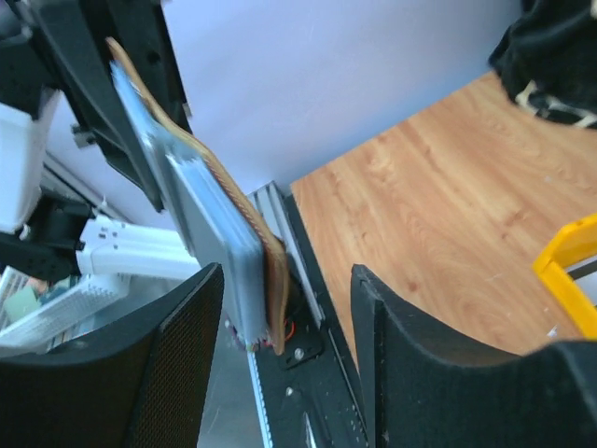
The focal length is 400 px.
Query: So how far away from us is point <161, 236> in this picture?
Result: It's about 51.6 centimetres away.
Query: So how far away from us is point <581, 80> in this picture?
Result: It's about 54.2 centimetres away.
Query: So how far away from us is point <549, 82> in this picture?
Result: It's about 58.3 centimetres away.
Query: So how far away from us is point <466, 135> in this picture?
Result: It's about 68.4 centimetres away.
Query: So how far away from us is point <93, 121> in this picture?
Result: It's about 25.1 centimetres away.
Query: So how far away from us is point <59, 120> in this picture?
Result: It's about 66.0 centimetres away.
